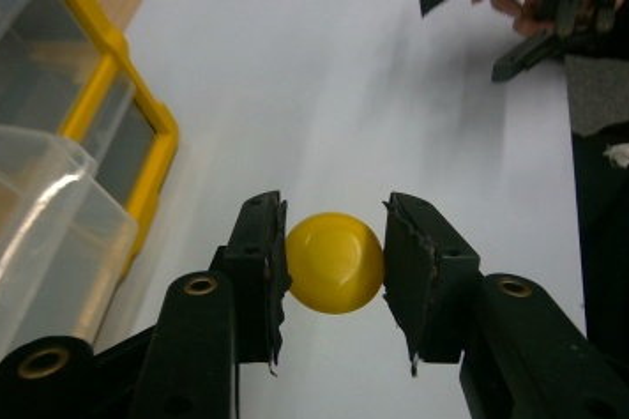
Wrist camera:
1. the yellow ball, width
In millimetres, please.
22 mm wide.
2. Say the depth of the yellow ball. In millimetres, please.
89 mm or so.
